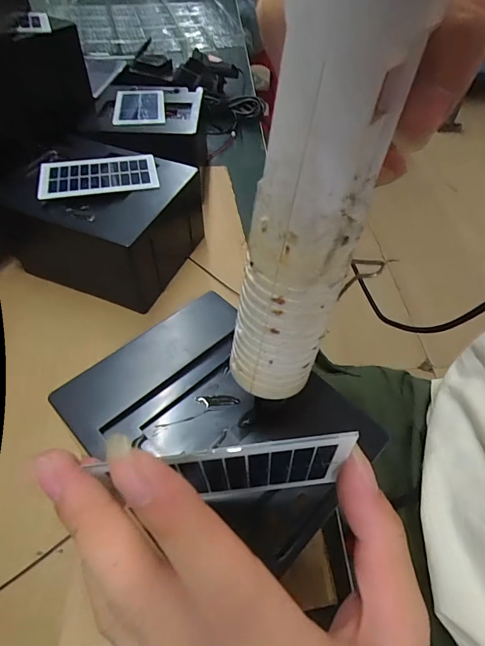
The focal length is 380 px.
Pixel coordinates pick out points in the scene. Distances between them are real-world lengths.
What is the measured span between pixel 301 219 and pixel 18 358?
0.261 m

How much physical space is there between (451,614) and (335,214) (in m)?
0.372

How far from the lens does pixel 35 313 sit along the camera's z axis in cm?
31.7

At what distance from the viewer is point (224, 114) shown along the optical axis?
55.0cm

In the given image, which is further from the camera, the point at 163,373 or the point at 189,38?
the point at 189,38

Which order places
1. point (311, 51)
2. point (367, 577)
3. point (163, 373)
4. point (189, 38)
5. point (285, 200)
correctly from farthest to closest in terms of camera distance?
point (189, 38) → point (163, 373) → point (367, 577) → point (285, 200) → point (311, 51)

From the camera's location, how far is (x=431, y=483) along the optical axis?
1.253 ft

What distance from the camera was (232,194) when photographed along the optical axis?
1.477ft

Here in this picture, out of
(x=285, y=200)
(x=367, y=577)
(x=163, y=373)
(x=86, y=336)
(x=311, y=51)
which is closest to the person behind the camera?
(x=311, y=51)

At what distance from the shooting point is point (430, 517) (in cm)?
36.2

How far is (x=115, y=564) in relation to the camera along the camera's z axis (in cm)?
11.4

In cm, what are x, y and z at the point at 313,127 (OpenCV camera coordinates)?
(1.9, -5.1, 10.0)

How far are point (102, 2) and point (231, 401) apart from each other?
1.019m

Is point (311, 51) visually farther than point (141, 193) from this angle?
No

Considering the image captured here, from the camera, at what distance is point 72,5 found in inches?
32.99

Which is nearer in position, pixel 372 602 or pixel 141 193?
pixel 372 602

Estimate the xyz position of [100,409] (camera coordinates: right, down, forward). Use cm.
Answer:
(-7.2, 4.4, 19.5)

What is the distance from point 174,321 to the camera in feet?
0.769

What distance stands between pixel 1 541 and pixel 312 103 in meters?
0.271

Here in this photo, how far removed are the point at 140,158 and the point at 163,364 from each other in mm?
217

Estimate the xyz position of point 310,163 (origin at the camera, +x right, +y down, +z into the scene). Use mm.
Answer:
(19, -44, 106)

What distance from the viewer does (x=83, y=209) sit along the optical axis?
30.8cm

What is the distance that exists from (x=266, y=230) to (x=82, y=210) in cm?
23.5
